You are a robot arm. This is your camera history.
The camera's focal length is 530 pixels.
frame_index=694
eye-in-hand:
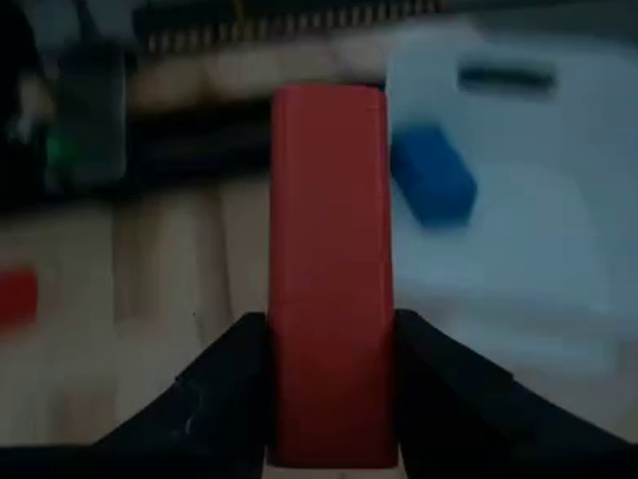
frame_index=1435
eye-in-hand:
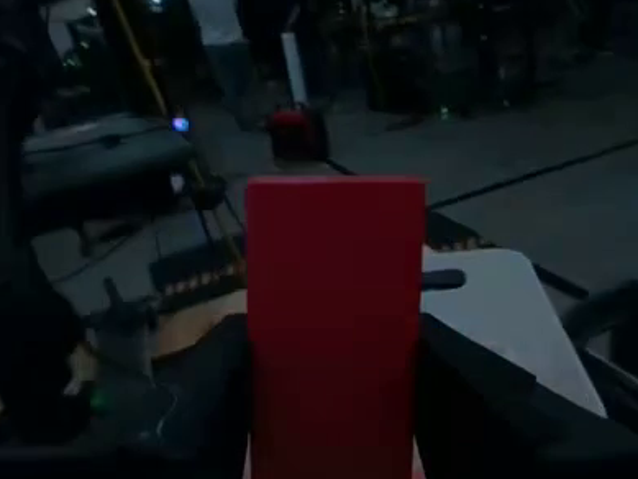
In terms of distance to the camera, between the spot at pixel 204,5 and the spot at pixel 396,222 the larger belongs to the spot at pixel 204,5.
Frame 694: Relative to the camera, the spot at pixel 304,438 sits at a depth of 9 centimeters.
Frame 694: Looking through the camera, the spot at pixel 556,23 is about 250 centimeters away.
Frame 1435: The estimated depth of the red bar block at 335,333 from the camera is 9 centimeters.
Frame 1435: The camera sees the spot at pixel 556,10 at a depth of 451 centimeters.
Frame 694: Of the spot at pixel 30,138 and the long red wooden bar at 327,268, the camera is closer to the long red wooden bar at 327,268.
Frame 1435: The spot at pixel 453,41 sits 445 centimeters from the camera.
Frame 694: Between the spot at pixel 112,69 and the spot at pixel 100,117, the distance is 7 centimeters.
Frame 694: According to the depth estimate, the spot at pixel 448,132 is 34 centimeters from the camera.
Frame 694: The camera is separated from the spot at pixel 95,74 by 39 centimeters.
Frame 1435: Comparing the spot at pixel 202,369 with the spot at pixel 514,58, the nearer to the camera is the spot at pixel 202,369.
